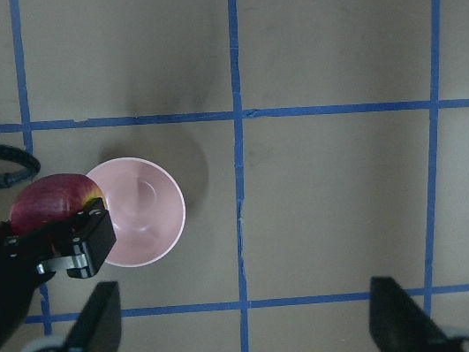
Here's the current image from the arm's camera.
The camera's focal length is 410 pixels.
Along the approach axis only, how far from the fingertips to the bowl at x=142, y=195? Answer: 32.0cm more.
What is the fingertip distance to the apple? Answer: 19.9cm, roughly.
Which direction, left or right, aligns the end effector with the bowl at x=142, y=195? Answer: It's left for the bowl at x=142, y=195.
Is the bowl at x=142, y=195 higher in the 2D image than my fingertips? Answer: Yes.
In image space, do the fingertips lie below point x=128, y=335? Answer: No.
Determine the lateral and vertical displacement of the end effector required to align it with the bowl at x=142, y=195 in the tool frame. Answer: You'd move 9.7cm left and 3.9cm down.
